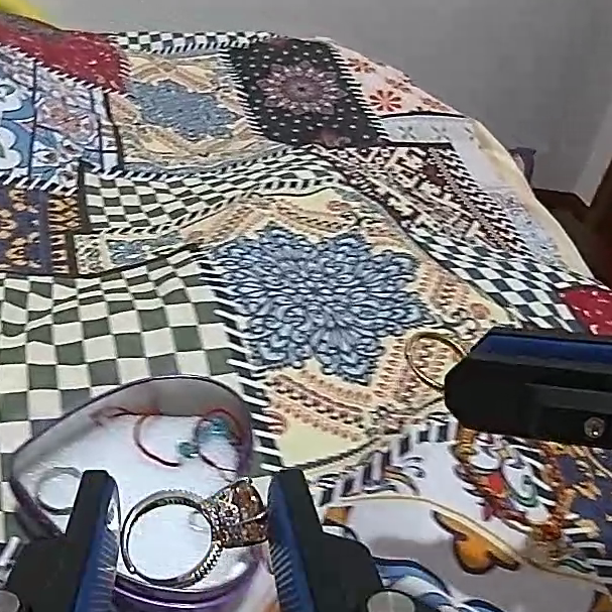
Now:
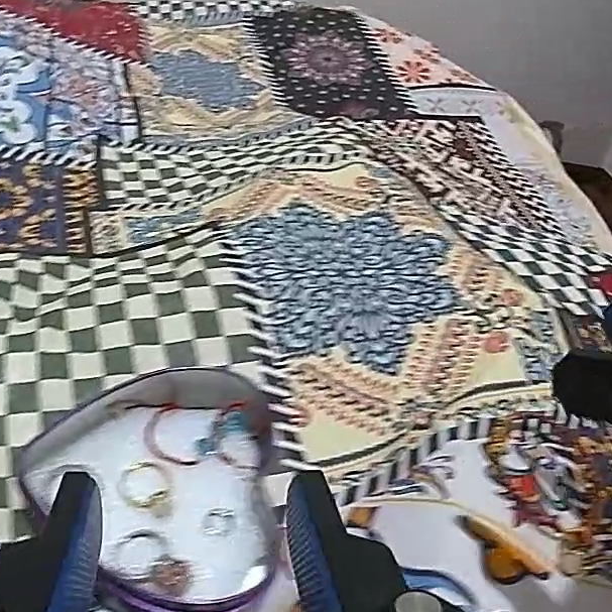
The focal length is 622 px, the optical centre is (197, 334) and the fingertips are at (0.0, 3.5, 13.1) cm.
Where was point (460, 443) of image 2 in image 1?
[430, 445]
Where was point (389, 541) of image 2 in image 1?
[364, 538]
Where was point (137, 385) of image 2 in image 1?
[120, 394]
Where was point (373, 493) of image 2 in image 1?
[348, 494]
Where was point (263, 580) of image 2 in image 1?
[245, 573]
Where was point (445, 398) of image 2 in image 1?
[414, 405]
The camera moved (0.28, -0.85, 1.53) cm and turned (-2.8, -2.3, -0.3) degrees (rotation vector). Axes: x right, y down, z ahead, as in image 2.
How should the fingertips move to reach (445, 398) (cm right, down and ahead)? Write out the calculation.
Match in image 1: (414, 405)
Lens distortion: noticeable, but triangulation still works here
Without the rotation = (414, 405) rotated by (2.8, 2.3, 0.3) degrees = (441, 376)
Parallax in y = 376 - 398 = -22 px
Pixels from centre = 376 - 334 = 42 px
Depth = (focal length * move down - pixels from centre * move ahead) / parallax = (622 * (-0.85) - 42 * 1.53) / (-22) = (-528.7 - 64.26) / (-22) = -592.96 / (-22) = 27.0 cm
Right of the camera ~ 11.5 cm
Down from the camera ~ 3.0 cm
From the fingertips = (right, down, depth) - fingertips = (11.5, 3.0, 27.0) - (0.0, 3.5, 13.1) = (11.5, -0.5, 13.9) cm
If I closed now, would that point be between the fingertips? no
